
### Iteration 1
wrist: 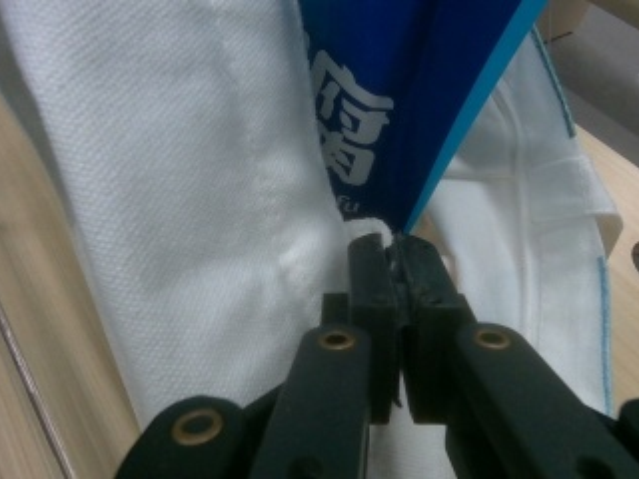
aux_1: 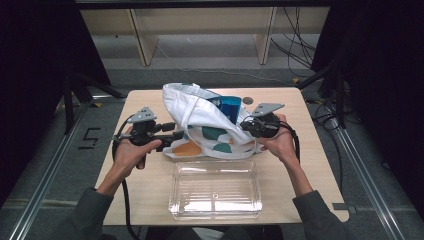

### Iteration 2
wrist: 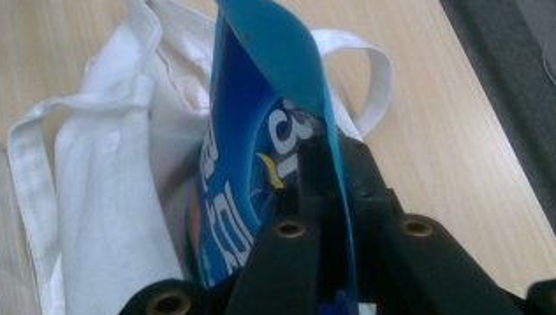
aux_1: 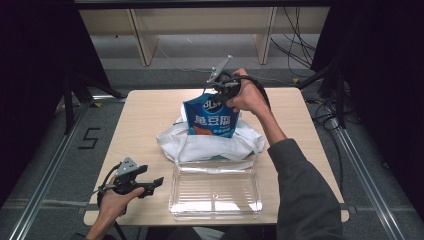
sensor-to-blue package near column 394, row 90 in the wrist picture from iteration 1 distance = 121 mm
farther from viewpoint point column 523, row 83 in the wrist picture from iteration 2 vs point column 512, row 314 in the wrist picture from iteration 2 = point column 523, row 83 in the wrist picture from iteration 2
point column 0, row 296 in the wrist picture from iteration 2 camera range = 262 mm
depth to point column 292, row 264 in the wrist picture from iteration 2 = 62 mm
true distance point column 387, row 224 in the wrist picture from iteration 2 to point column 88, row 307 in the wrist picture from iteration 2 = 182 mm
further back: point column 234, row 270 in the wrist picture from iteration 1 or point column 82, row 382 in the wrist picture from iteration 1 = point column 82, row 382 in the wrist picture from iteration 1
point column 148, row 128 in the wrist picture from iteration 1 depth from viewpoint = 95 mm
